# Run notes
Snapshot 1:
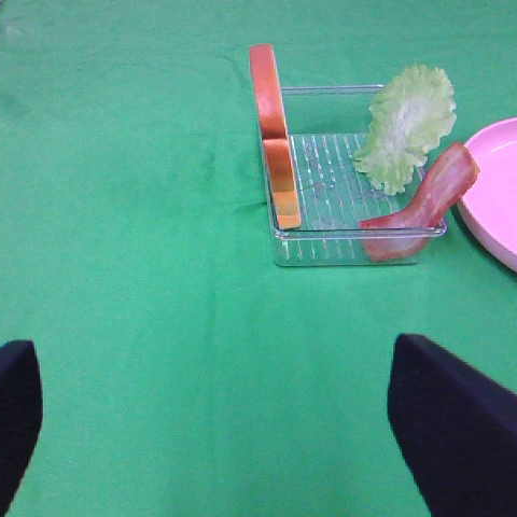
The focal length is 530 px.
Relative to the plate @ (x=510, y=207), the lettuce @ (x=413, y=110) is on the left in the image.
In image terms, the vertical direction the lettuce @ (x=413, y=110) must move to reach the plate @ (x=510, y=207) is down.
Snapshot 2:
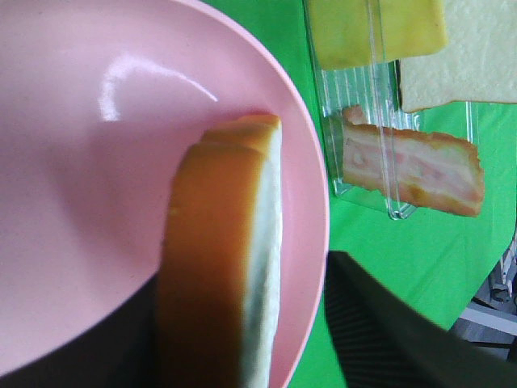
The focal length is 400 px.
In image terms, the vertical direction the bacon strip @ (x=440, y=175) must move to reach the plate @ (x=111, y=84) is up.
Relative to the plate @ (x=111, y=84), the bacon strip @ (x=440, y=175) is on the right in the image.
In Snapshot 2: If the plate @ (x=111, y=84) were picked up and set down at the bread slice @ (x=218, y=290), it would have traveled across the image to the right.
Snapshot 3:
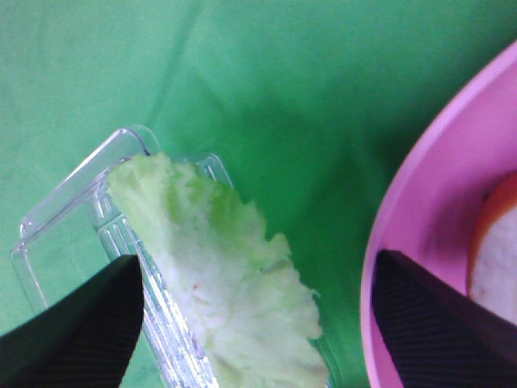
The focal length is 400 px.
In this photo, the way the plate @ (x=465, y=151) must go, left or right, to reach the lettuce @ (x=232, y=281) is left.
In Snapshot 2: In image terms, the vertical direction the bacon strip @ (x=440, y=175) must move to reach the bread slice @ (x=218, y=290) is down.
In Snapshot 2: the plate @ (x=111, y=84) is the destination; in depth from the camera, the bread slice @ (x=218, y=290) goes farther
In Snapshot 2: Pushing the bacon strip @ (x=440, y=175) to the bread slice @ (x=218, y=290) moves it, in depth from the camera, closer
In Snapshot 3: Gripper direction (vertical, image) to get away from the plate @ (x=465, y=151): down.
